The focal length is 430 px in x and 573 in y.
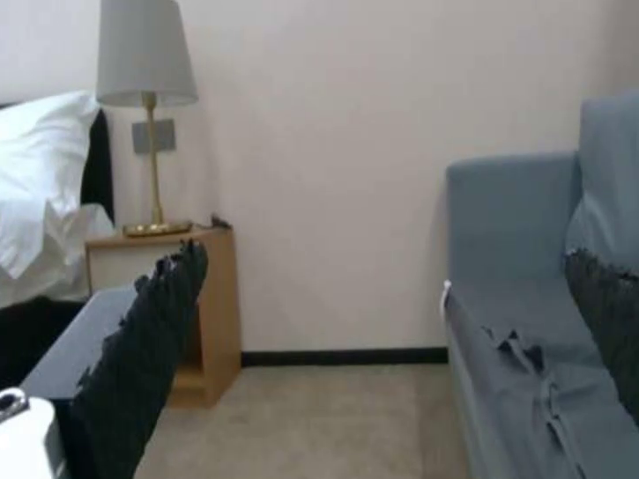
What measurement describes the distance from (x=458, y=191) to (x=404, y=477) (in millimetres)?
747

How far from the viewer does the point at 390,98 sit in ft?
5.233

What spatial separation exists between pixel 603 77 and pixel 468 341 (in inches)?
42.29

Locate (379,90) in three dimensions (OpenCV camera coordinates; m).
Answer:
(0.225, -0.416, 1.600)

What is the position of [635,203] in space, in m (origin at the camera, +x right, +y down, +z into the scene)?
(0.791, -0.067, 1.017)

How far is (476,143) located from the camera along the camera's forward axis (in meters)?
1.548

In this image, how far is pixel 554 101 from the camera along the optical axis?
4.864 ft

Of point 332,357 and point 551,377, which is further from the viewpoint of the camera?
point 332,357

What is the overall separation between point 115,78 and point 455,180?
1133 mm

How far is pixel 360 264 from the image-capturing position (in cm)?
165.9

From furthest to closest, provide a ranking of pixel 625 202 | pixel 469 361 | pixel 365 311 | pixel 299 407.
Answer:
pixel 365 311, pixel 299 407, pixel 625 202, pixel 469 361

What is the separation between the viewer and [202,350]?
4.676 feet

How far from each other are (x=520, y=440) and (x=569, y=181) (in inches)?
41.50

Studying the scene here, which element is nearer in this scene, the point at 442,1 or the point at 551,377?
the point at 551,377

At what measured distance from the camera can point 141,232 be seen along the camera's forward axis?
146.3 cm

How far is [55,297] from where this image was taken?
1.448 metres

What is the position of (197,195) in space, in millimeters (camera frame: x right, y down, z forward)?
(-485, -129, 1758)

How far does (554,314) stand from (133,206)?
1578mm

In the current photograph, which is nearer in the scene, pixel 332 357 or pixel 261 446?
pixel 261 446

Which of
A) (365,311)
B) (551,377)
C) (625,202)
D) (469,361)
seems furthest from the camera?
(365,311)

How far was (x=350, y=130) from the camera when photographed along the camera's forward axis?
1633 mm

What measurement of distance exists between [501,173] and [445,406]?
23.85 inches

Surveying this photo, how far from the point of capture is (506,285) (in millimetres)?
1188
